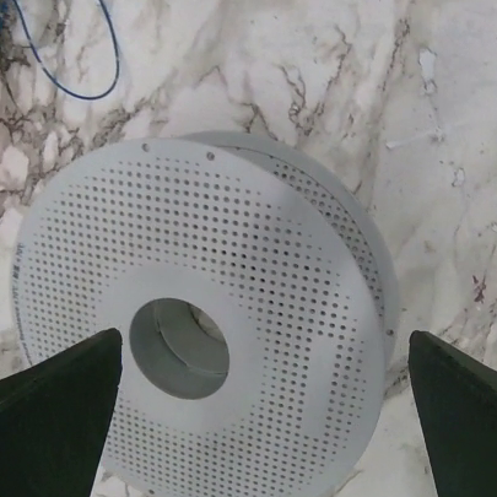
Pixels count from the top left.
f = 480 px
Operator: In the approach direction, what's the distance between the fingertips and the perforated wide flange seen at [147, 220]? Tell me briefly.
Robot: That'd be 3.0 in.
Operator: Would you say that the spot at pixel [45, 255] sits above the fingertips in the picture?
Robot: Yes.
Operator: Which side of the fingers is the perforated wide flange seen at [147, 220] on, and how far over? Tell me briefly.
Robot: Looks like 2.2 in to the left.
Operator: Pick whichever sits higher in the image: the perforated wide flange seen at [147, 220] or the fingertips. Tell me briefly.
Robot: The perforated wide flange seen at [147, 220] is higher in the image.
